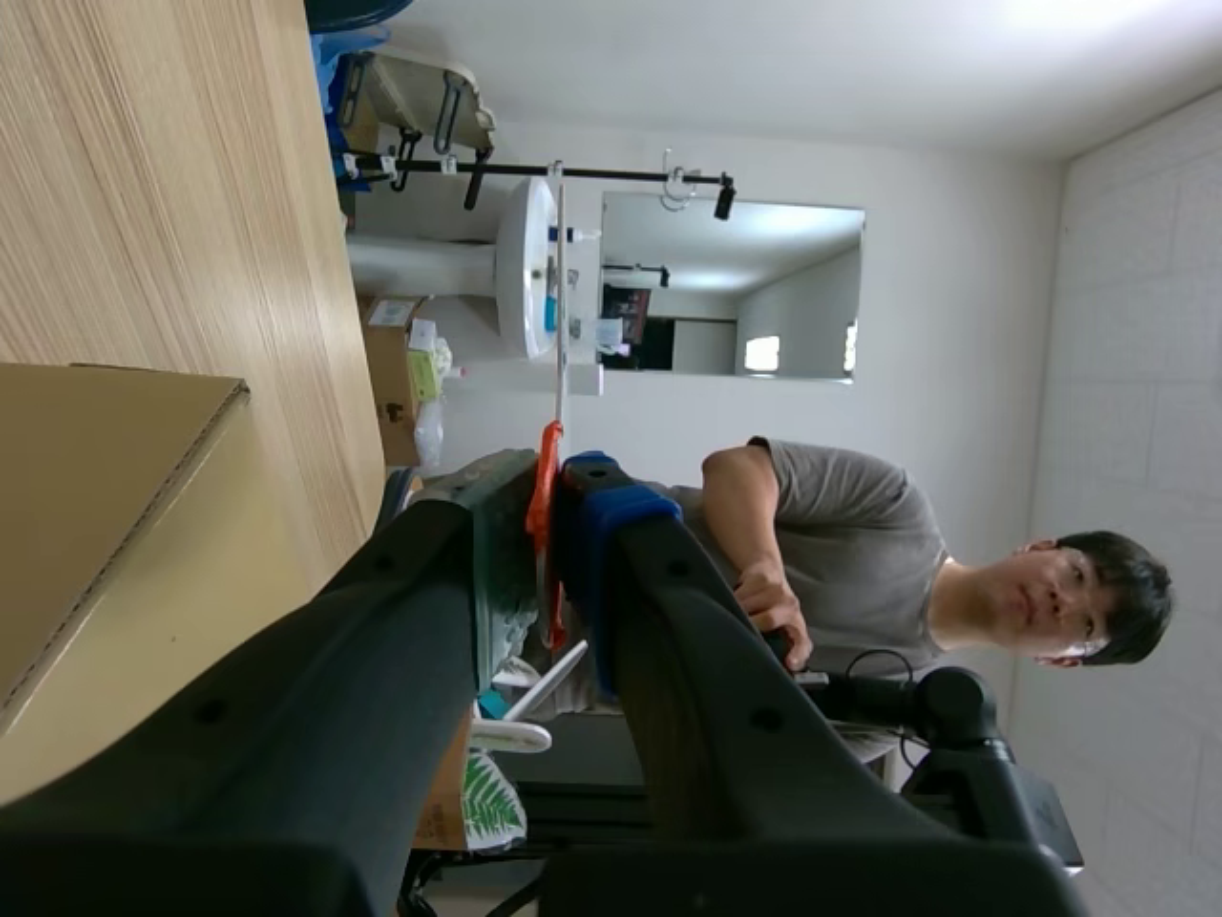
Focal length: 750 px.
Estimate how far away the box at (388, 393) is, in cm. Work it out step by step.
True size: about 49.3 cm
Endpoints: (388, 298), (388, 467)
Size in pixels = 467 - 298 = 169 px
Distance from the camera = focal length * true size / size in pixels = 750 * 49.3 / 169 = 218.8 cm
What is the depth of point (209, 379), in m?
0.158
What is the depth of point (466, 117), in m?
2.019
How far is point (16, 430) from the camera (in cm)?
14.1
